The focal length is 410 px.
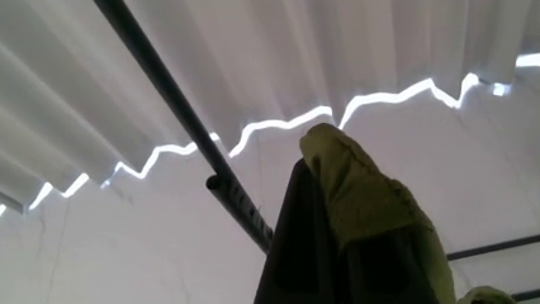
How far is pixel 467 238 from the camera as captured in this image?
1144mm

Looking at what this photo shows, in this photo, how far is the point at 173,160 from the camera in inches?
63.55

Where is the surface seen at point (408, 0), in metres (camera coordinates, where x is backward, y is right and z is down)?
(-1.170, 0.395, -0.428)

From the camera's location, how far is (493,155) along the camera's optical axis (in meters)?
1.268

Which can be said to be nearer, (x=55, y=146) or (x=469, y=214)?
(x=469, y=214)

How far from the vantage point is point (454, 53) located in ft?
4.196

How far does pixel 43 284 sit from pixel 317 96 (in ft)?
3.808

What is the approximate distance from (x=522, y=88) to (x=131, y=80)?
4.249 feet

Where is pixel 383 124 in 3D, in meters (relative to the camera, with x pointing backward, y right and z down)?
(-1.444, 0.402, -0.094)

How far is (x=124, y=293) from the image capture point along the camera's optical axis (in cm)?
134.5

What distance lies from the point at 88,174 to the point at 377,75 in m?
1.127

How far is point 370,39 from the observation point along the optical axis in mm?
1283

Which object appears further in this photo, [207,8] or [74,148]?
[74,148]

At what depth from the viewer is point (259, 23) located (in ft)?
3.904

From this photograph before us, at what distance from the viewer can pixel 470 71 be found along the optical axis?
1375 millimetres

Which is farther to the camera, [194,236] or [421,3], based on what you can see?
[194,236]

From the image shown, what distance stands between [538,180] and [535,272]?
0.952 feet

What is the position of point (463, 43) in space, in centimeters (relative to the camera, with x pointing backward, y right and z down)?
(-122.8, 58.3, -32.5)

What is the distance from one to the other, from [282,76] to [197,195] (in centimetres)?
51.7

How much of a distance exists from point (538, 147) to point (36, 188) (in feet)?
5.924

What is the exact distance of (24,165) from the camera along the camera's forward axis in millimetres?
1544
